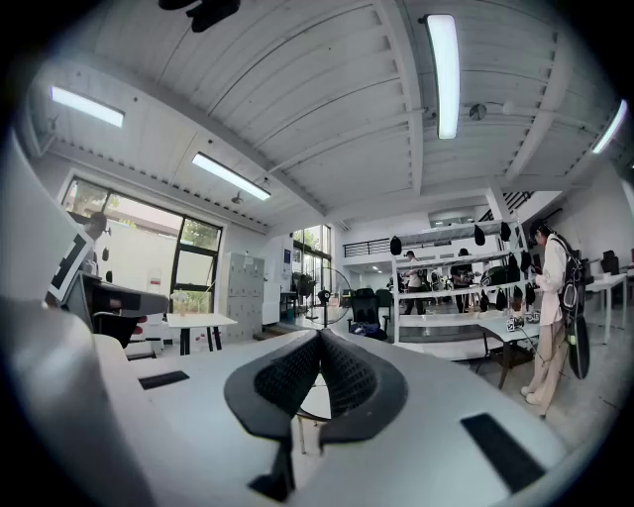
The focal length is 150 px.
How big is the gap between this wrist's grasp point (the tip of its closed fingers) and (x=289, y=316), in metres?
4.570

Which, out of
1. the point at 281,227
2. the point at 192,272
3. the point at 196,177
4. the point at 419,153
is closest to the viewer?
the point at 419,153

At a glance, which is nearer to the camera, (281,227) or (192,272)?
(192,272)

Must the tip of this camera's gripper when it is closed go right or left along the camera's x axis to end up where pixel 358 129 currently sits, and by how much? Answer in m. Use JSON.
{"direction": "right", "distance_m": 0.441}

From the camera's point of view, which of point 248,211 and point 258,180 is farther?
point 248,211

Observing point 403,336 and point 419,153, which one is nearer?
point 419,153

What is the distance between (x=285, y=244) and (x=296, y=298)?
75.18 inches

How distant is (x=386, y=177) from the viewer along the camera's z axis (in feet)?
7.804

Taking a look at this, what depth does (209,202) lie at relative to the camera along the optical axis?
2.826 metres

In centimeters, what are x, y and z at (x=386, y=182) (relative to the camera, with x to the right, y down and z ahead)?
(119.1, -130.3, 251.2)

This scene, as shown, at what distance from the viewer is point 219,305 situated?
9.267 feet

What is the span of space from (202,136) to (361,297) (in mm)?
3582

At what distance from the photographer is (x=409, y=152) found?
5.818ft

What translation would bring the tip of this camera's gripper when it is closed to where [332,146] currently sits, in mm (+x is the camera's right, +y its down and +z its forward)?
(139, -1502, 1673)

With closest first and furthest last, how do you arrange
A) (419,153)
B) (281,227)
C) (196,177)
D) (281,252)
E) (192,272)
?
1. (419,153)
2. (196,177)
3. (192,272)
4. (281,227)
5. (281,252)

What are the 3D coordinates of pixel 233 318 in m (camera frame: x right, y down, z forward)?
(-1.885, 1.385, 2.753)

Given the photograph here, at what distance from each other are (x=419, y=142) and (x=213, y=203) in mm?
3999

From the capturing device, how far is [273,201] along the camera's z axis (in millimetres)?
3079

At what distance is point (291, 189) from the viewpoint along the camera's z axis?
96.65 inches

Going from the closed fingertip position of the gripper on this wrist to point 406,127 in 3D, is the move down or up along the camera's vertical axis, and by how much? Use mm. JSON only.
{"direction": "up", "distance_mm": 1621}

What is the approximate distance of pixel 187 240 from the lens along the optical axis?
2.735 metres

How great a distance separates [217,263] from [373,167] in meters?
3.935

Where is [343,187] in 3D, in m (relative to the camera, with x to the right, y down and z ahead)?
(0.393, -1.242, 2.706)

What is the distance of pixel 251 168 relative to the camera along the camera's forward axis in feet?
6.911

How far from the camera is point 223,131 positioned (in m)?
1.335

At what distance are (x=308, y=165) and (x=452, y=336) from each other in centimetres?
367.1

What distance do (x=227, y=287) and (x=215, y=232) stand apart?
1.554 m
